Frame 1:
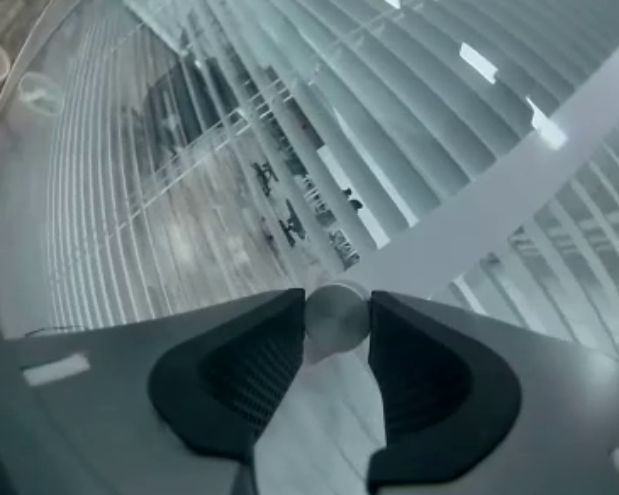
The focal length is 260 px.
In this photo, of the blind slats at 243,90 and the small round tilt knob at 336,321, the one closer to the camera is the small round tilt knob.
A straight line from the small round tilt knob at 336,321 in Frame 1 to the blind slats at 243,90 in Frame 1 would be 206 millimetres long.
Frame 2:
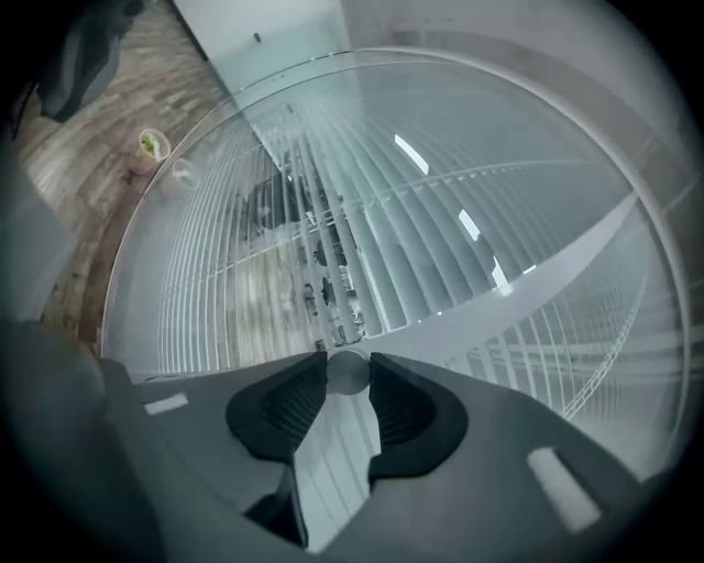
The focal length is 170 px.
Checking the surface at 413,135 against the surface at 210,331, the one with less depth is the surface at 210,331.
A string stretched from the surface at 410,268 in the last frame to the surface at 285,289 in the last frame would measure 139 millimetres.
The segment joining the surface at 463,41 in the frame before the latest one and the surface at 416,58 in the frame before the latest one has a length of 44 millimetres.
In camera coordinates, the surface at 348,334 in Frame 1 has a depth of 114 millimetres.
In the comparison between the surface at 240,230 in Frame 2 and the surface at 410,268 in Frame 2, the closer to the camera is the surface at 410,268 in Frame 2.
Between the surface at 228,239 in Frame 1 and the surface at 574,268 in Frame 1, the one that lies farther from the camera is the surface at 228,239 in Frame 1.
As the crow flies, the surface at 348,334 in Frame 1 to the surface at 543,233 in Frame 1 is 118 millimetres.
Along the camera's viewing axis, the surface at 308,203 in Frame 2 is 222 millimetres out.
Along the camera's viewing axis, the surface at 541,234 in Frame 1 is 110 millimetres out.
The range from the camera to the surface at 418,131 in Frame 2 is 233 millimetres.
